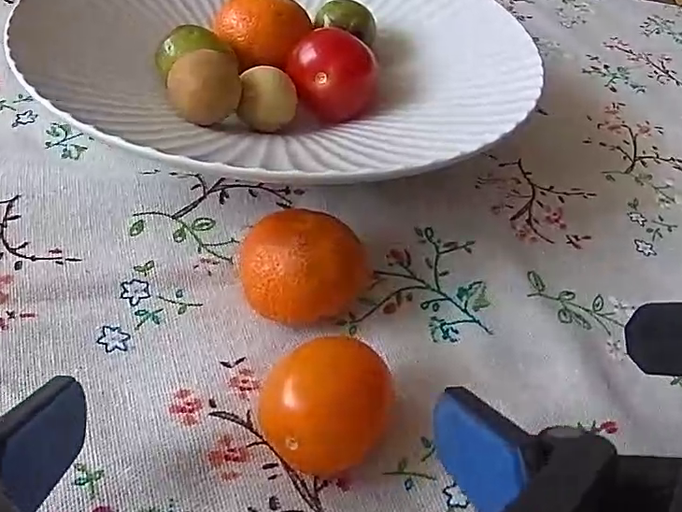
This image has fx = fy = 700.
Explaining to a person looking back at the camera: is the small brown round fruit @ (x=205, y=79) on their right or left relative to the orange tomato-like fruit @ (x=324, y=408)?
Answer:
right
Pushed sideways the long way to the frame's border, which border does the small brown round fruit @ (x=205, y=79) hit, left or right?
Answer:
right
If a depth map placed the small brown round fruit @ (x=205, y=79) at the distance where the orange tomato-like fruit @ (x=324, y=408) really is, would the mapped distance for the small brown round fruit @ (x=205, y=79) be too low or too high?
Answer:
too low
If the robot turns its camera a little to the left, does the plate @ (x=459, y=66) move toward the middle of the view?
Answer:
no
